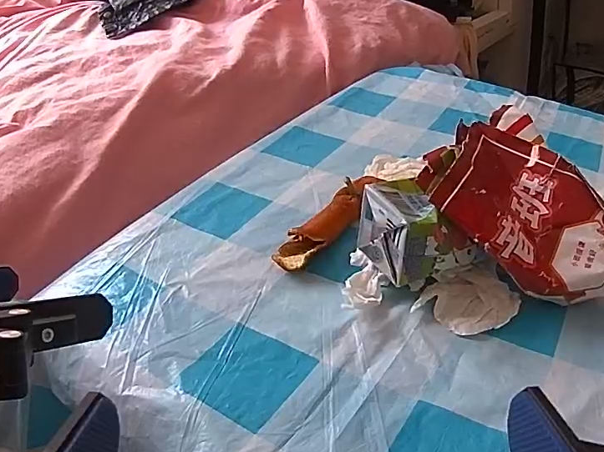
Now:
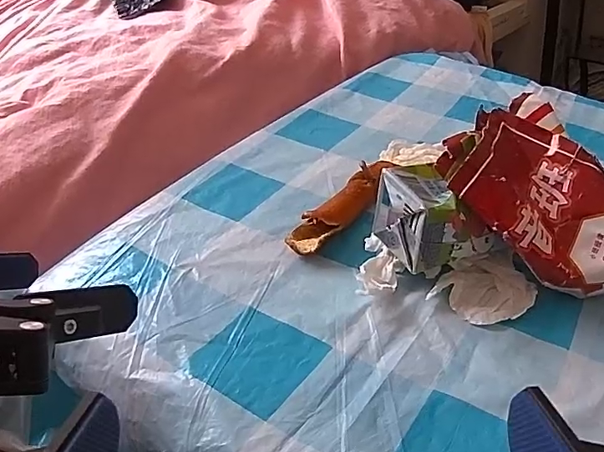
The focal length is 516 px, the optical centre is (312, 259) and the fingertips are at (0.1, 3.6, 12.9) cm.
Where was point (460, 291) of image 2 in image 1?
[444, 302]
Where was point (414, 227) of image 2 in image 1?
[397, 241]
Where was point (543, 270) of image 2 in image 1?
[526, 280]
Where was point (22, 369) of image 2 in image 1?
[2, 375]
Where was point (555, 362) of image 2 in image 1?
[540, 369]
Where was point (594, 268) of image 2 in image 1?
[576, 275]
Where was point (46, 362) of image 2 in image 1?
[24, 368]
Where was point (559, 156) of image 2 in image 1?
[539, 166]
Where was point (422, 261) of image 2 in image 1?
[406, 274]
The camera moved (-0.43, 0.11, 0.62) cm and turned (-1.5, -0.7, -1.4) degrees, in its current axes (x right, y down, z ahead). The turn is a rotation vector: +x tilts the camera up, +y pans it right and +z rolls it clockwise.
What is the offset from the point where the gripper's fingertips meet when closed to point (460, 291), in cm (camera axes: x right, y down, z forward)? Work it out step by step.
Match in image 1: (444, 302)
Lens distortion: too large to triangulate
Depth by eye ≈ 27.2 cm
Right of the camera ≈ 8.0 cm
Down from the camera ≈ 1.7 cm
Offset = (right, down, depth) - fingertips = (8.0, 1.7, 27.2) - (0.1, 3.6, 12.9) = (7.9, -1.9, 14.3) cm
Between the fingers? no
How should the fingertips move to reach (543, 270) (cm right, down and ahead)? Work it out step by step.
Match in image 1: (526, 280)
Lens distortion: too large to triangulate
Depth by eye ≈ 25.1 cm
Right of the camera ≈ 12.1 cm
Down from the camera ≈ 0.6 cm
Offset = (right, down, depth) - fingertips = (12.1, 0.6, 25.1) - (0.1, 3.6, 12.9) = (12.0, -3.0, 12.2) cm
Between the fingers? no
